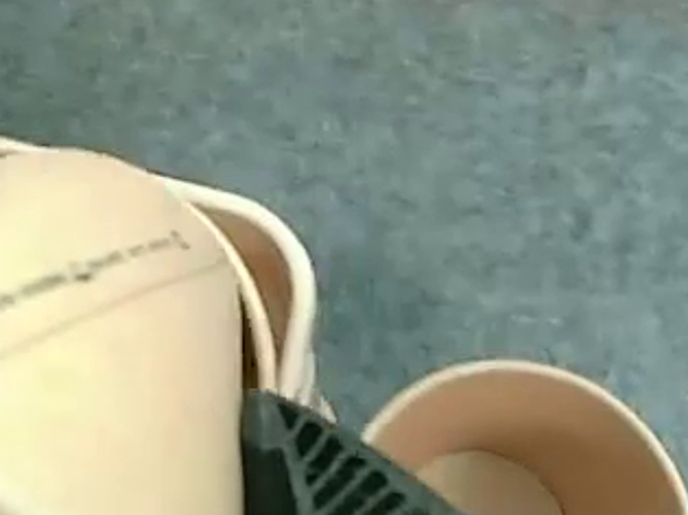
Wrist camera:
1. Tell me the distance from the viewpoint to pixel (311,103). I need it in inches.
13.2 in
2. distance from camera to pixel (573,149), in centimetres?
32.9 cm
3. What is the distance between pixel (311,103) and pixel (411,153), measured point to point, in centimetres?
3.9 cm
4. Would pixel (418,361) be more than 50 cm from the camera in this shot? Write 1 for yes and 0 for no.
0
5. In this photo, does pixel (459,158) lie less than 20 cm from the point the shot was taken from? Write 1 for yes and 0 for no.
0
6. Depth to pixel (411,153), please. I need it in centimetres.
32.9 cm
